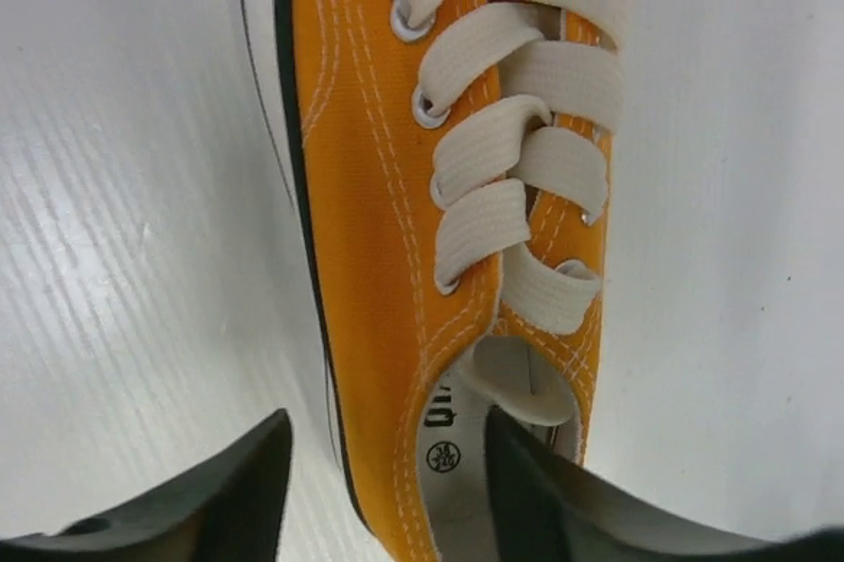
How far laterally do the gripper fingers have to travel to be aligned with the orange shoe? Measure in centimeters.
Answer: It's 1.4 cm right.
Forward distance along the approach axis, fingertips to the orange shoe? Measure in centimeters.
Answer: 2.4 cm from the fingertips.
